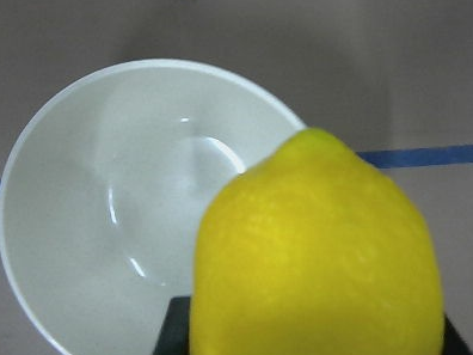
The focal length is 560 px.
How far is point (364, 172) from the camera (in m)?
0.139
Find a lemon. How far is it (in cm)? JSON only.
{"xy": [317, 303], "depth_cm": 12.1}
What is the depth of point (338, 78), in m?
0.289
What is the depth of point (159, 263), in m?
0.301
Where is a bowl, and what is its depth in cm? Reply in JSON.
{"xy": [117, 167], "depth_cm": 29.5}
